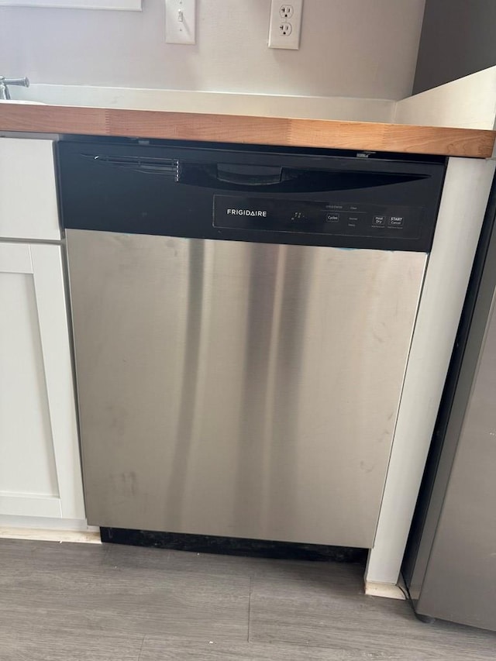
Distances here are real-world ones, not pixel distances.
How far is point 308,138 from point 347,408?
47 centimetres

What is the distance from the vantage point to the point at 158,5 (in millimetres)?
1202

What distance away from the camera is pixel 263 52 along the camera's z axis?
4.03ft

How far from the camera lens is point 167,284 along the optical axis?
31.8 inches

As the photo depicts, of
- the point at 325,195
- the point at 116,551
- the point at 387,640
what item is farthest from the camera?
the point at 116,551

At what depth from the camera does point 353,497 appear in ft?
3.08

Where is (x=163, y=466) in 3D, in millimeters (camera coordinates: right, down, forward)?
(-168, 268, 943)

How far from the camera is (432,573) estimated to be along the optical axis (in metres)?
0.89

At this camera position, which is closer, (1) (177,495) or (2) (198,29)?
(1) (177,495)

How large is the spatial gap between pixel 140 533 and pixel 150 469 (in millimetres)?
237

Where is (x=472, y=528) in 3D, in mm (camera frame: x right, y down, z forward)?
(395, 348, 838)

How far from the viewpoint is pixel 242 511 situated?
0.97 meters

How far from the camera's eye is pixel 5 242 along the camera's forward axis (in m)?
0.81

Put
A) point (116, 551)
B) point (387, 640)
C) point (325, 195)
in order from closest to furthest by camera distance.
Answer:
point (325, 195)
point (387, 640)
point (116, 551)

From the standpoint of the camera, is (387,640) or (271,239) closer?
(271,239)

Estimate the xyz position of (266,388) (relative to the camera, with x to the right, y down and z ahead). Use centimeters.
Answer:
(3, 11, 87)

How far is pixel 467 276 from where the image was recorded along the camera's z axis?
79 centimetres

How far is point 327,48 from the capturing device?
122 centimetres

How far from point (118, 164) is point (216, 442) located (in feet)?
1.72

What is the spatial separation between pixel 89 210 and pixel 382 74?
896mm

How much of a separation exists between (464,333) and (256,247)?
38cm

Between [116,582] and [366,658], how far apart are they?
0.52 meters

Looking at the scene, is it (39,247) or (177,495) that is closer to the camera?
(39,247)
